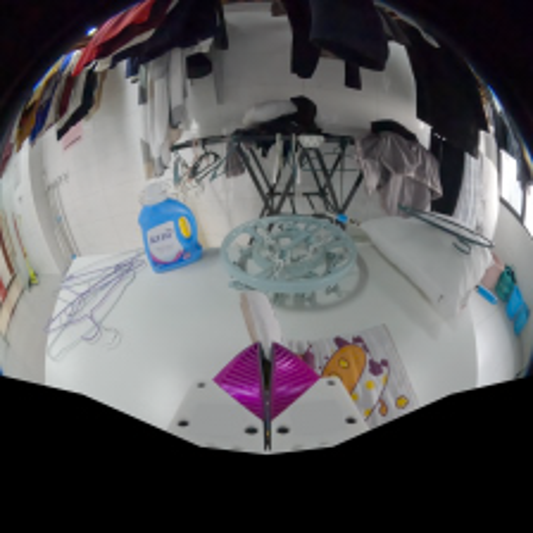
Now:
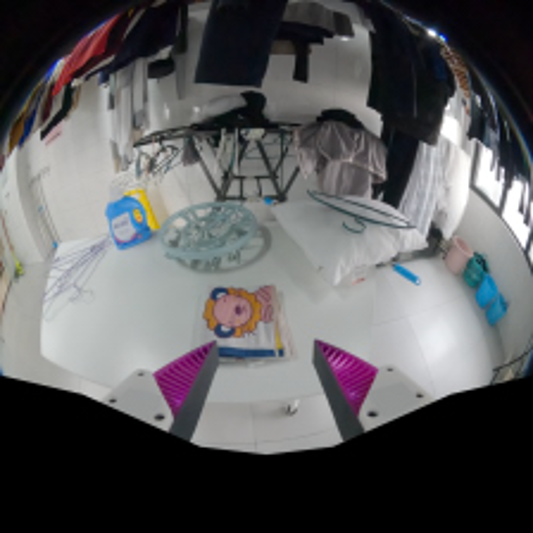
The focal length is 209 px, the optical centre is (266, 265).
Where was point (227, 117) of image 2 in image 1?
[277, 124]
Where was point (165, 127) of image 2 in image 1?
[202, 135]
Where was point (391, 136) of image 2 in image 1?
[441, 149]
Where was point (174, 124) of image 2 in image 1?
[212, 132]
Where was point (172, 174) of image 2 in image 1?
[211, 188]
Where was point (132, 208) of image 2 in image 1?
[177, 215]
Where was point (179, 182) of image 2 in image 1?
[217, 197]
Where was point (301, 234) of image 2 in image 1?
[412, 257]
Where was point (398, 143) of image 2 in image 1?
[447, 157]
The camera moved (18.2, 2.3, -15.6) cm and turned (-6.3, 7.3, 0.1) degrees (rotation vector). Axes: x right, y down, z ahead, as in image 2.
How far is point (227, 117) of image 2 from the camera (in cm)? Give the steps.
Same point in image 1: (277, 124)
Lens distortion: too large to triangulate
Depth by eye: about 101.9 cm
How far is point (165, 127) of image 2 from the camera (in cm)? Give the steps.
Same point in image 1: (202, 135)
Lens distortion: too large to triangulate
Depth by eye: about 120.3 cm
